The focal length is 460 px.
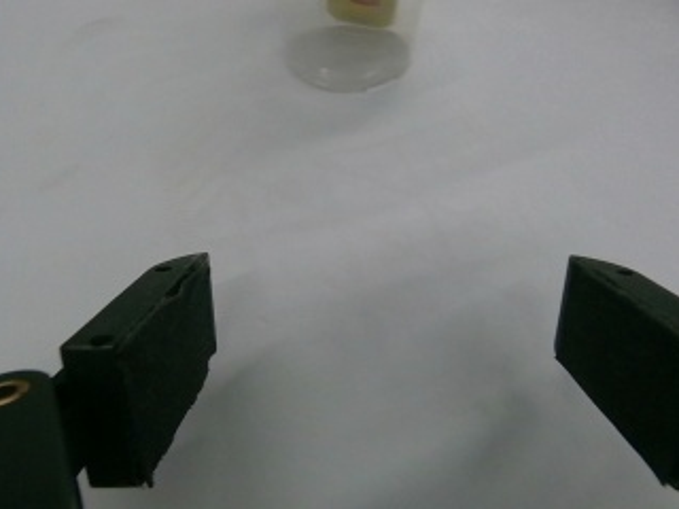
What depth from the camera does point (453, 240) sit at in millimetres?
137

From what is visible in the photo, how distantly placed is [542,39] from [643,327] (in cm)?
16.5

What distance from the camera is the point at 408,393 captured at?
0.112 metres

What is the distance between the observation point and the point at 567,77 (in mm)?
180

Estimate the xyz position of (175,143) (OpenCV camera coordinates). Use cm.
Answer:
(-5.6, -3.8, 15.8)

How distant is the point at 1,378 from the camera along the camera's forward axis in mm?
62

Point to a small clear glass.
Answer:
(353, 43)

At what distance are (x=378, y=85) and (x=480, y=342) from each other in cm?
10.6

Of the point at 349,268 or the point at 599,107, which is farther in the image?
the point at 599,107

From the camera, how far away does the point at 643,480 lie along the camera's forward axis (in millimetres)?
102

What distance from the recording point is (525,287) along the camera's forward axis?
128mm

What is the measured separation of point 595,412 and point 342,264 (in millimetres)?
74

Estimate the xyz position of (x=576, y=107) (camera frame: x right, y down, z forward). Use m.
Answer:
(0.088, -0.055, 0.170)

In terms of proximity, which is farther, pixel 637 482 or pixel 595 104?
pixel 595 104

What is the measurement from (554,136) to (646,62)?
0.066m

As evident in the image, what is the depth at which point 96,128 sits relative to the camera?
0.162 metres

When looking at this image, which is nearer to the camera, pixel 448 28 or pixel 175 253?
pixel 175 253

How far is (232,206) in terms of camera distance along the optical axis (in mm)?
143
